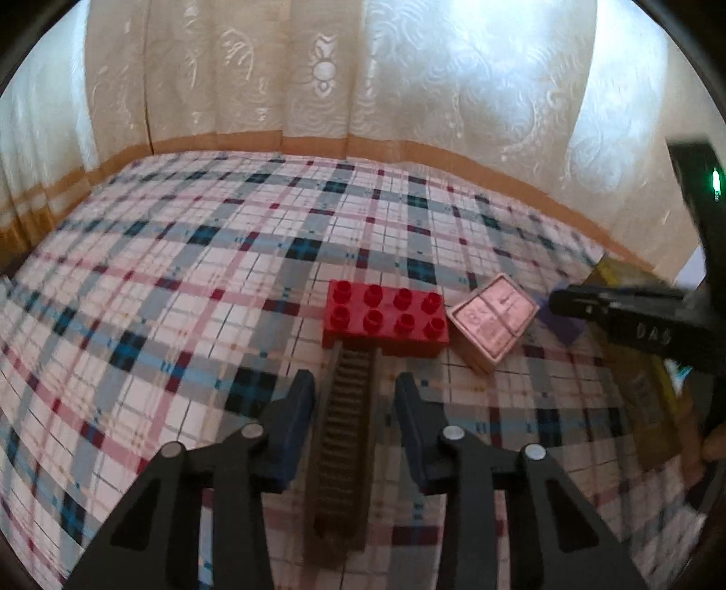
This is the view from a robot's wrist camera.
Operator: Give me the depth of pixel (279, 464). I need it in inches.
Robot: 2.6 in, roughly.
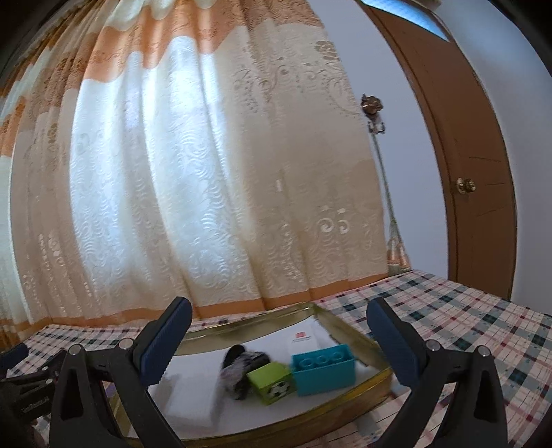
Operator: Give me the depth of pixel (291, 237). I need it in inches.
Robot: 16.6 in, roughly.
